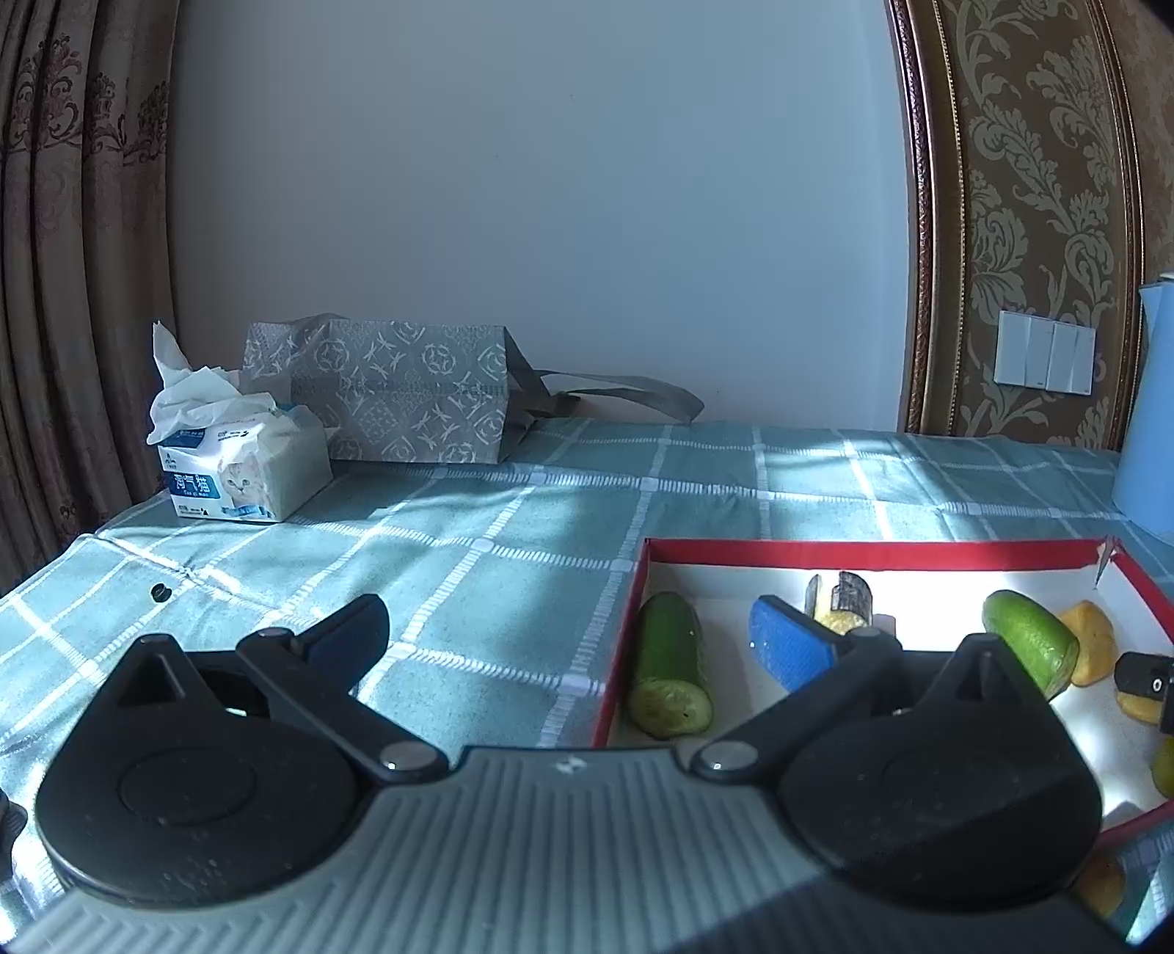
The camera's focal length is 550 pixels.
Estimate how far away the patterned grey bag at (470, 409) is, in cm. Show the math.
True size: about 11.4 cm
Edge pixels: (467, 462), (477, 325)
Size in the image = sqrt((477 - 467)^2 + (462 - 325)^2) = 137 px
Depth = focal length * true size / size in the image = 550 * 11.4 / 137 = 45.8 cm
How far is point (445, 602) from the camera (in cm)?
29.5
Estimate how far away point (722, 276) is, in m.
0.63
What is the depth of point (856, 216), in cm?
54.6
